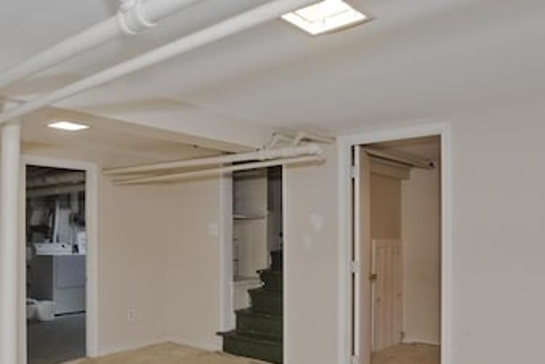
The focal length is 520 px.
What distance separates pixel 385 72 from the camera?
2.89m

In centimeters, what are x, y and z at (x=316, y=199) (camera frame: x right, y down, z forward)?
(35, 16, 456)

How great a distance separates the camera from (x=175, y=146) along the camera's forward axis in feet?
16.9

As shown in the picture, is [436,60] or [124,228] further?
[124,228]

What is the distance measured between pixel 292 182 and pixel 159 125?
178 centimetres

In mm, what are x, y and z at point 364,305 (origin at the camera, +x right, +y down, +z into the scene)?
(752, 1046, 4469)

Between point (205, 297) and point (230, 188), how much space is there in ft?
4.01

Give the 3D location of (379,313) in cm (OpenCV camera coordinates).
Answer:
(112, 143, 575)

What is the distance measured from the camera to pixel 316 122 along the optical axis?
4.04 meters

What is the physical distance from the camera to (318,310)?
4.47 m

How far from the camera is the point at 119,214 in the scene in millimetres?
5418

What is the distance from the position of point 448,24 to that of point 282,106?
1.37 m

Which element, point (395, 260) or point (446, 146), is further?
point (395, 260)

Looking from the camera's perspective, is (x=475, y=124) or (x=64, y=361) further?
(x=64, y=361)

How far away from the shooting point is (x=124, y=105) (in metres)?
2.96

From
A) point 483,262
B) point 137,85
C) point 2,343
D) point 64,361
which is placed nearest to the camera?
point 2,343

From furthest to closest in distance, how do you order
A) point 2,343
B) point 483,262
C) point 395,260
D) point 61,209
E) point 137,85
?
point 61,209
point 395,260
point 483,262
point 137,85
point 2,343

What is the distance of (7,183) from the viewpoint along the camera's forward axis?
96.7 inches

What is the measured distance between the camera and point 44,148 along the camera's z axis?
4.63 metres

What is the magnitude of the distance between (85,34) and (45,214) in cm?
828

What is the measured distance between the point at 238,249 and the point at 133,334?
64.8 inches

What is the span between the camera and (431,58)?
2.71m

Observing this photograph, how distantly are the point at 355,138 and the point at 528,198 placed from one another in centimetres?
130
